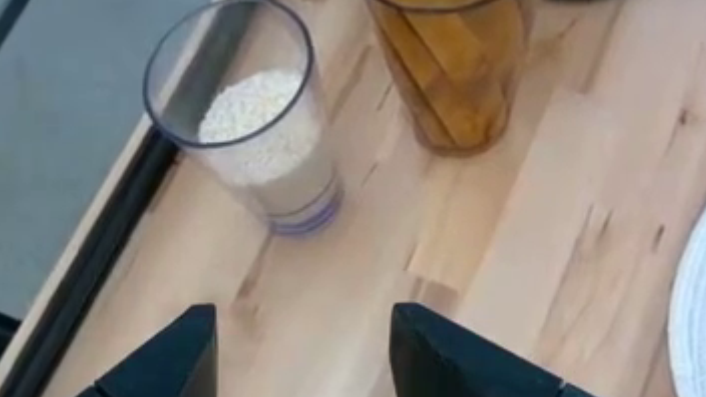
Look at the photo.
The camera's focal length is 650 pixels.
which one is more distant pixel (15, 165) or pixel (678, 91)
Pixel (15, 165).

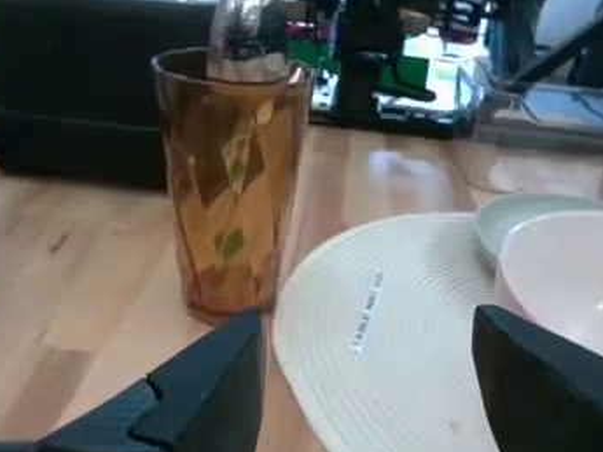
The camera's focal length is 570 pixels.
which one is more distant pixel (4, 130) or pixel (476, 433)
Pixel (4, 130).

